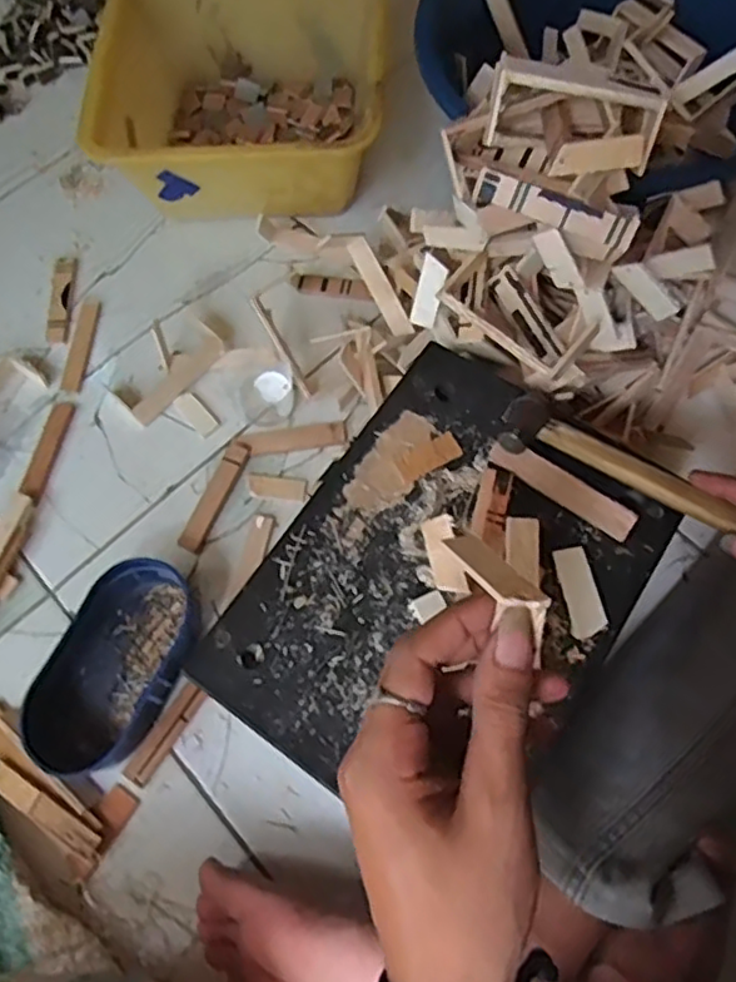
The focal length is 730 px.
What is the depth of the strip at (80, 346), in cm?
69.2
